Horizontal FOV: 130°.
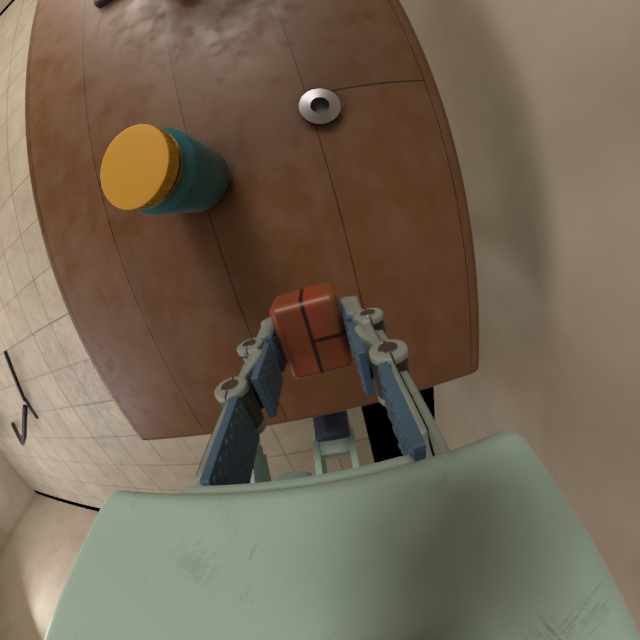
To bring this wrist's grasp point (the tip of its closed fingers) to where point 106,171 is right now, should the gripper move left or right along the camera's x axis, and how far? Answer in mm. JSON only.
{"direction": "left", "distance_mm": 153}

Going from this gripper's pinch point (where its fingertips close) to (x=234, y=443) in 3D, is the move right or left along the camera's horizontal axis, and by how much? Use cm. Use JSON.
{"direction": "left", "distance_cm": 2.7}

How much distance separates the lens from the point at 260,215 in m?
0.289

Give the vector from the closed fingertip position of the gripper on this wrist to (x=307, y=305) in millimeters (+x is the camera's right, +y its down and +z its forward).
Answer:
(-3, -18, -16)

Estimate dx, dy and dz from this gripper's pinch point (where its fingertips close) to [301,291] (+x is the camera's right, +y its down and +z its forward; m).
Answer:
(-0.007, -0.028, 0.000)

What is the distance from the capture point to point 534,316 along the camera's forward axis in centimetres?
46.0

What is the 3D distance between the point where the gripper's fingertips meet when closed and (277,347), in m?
0.023

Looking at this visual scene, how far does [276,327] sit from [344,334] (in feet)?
0.129

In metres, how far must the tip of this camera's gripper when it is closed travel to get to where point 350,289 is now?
0.164

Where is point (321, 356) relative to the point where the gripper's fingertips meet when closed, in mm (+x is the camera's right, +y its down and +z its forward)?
(5, 11, -4)

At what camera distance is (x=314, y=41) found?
0.687 ft

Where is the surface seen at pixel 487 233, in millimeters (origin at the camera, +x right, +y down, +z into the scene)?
(393, -203, 562)

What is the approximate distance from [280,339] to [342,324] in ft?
0.120

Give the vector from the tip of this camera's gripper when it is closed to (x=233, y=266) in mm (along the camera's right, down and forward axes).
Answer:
(-95, -71, 139)

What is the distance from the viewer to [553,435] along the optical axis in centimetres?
42.2

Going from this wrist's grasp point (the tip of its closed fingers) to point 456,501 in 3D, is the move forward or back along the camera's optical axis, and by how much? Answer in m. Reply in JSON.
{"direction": "back", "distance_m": 0.138}

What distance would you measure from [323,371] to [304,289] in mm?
51

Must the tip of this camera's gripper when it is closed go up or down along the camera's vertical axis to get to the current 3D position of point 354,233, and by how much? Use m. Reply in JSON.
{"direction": "up", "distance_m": 0.105}

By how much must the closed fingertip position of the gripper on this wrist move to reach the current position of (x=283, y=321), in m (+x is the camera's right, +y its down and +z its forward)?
(-0.016, -0.009, -0.013)

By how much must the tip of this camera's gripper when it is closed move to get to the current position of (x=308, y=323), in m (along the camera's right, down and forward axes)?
(-0.002, -0.008, -0.012)
